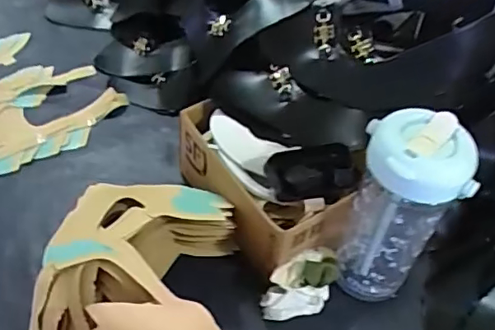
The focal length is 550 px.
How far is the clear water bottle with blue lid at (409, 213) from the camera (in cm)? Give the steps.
Endpoints: (425, 108), (380, 301)
Physical size ≈ 19.3 cm
Apparent size = √((425 − 380)² + (301 − 108)²) = 198 px
Depth = focal length × physical size / apparent size = 550 × 19.3 / 198 = 53.6 cm
